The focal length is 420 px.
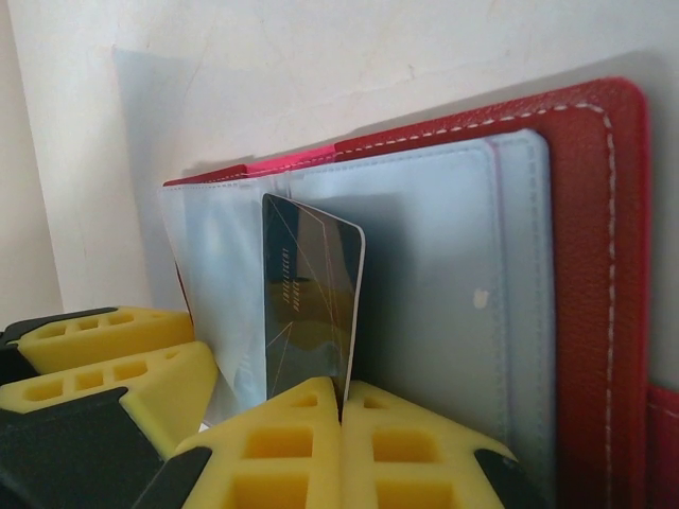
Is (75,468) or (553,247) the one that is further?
(75,468)

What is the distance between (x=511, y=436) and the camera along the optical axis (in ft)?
0.236

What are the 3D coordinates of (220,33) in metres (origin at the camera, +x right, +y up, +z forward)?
(-0.038, 0.072, 0.135)

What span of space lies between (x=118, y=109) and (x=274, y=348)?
0.184 metres

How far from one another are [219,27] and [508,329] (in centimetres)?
12.8

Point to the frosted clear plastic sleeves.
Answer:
(446, 297)

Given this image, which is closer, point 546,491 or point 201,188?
point 546,491

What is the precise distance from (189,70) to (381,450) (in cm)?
14.8

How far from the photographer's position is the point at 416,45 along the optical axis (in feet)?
0.263

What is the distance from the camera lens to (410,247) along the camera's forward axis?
8.3 cm

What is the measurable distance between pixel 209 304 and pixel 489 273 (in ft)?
0.352

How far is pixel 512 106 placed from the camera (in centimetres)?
6.6

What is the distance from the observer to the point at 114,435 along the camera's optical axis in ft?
0.392

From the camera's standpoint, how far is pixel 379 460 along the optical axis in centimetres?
7.2

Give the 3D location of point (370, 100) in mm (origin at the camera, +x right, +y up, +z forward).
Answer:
(7, 34, 91)

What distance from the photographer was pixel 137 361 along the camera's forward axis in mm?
139

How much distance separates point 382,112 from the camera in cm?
8.9

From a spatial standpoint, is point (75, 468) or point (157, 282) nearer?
point (75, 468)
